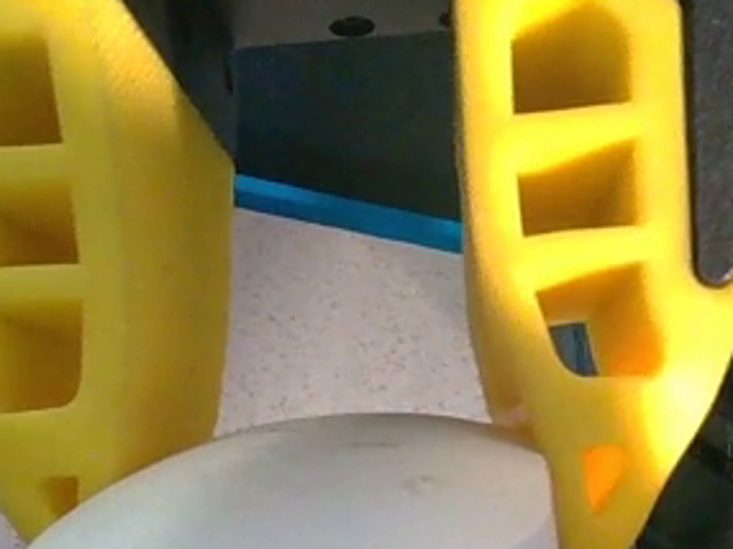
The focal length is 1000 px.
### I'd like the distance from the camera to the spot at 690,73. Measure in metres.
0.08 m.

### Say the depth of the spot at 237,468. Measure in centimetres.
8 cm.

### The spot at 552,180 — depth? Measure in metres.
0.09 m.

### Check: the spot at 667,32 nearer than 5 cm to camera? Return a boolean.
False

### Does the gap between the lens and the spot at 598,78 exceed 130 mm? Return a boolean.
False

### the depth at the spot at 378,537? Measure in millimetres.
67 mm.

